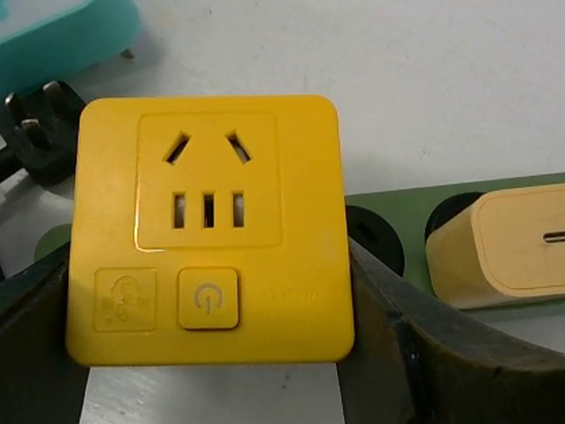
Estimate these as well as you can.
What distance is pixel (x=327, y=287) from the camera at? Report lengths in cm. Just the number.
11.2
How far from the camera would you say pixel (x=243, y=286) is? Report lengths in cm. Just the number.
11.0
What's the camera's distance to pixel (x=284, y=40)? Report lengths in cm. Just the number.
24.2
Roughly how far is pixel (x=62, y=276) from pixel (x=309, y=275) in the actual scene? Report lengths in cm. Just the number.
5.2
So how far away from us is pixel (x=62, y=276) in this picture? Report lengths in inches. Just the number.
4.3
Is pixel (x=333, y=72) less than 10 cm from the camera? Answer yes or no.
No.
